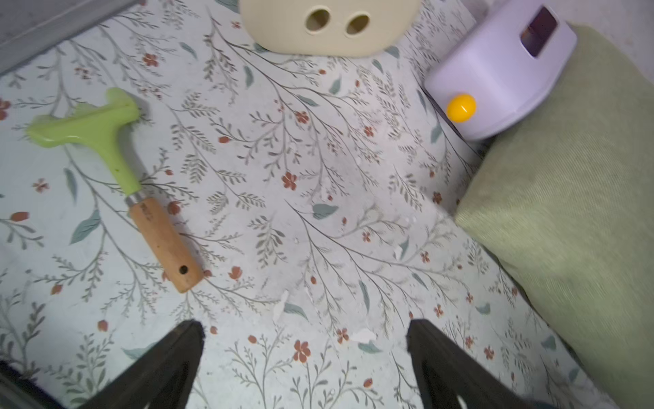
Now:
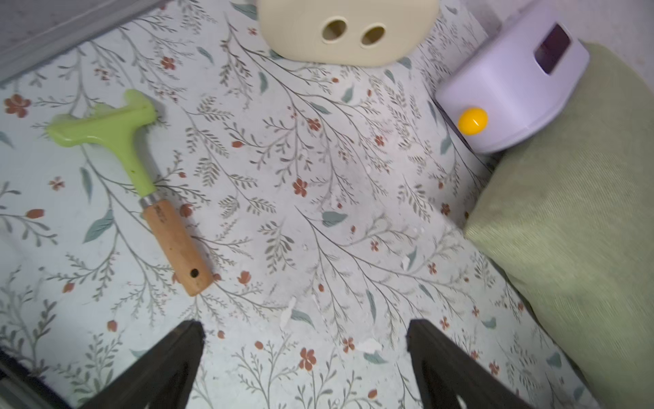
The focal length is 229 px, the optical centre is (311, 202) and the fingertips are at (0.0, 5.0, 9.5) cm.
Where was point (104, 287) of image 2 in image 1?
[93, 288]
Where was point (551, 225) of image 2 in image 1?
[540, 208]
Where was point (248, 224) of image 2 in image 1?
[237, 220]
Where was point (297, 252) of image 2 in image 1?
[288, 246]
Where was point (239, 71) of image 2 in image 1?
[223, 66]
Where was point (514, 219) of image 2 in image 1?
[503, 203]
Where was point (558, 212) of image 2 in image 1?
[546, 195]
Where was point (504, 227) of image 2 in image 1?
[493, 211]
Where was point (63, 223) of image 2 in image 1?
[48, 225]
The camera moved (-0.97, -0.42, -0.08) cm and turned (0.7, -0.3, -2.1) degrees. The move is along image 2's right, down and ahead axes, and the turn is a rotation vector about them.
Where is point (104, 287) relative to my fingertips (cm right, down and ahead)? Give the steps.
Same point in image 1: (93, 288)
Lens distortion: small
With the camera's turn undone = (93, 288) rotated by (-0.7, 0.3, 2.1) degrees = (91, 283)
Parallax in x = 91 − 104 = -13 px
Pixels from centre = 91 − 311 = -220 px
Depth = (focal length × move right − pixels from centre × move ahead) / parallax = (229 × (-0.97) − (-220) × (-0.08)) / (-13) = (-222.13 − 17.6) / (-13) = -239.73 / (-13) = 18.4 cm
Right of the camera ≈ -16.6 cm
Down from the camera ≈ 6.4 cm
From the fingertips = (right, down, depth) − fingertips = (-16.6, 6.4, 18.4) − (0.0, 5.0, 9.5) = (-16.6, 1.4, 8.9) cm
Would closing now pinch that exact spot? no
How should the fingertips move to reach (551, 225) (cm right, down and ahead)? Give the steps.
Same point in image 1: (540, 208)
Lens distortion: small
With the camera's turn undone = (540, 208) rotated by (-0.7, 0.3, 2.1) degrees = (542, 219)
Parallax in x = 542 − 551 = -9 px, too small to triangulate
Depth ≈ 20.6 cm
Right of the camera ≈ 21.8 cm
Down from the camera ≈ 1.9 cm
From the fingertips = (right, down, depth) − fingertips = (21.8, 1.9, 20.6) − (0.0, 5.0, 9.5) = (21.8, -3.1, 11.1) cm
Would closing now pinch that exact spot? no
